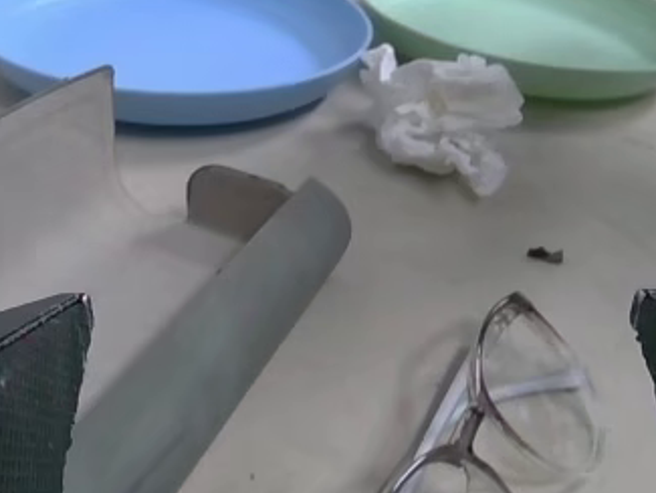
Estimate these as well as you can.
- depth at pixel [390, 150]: 13 in.
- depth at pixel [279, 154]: 13 in.
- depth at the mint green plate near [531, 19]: 20 in.
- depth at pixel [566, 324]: 10 in.
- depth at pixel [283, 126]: 14 in.
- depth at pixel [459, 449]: 8 in.
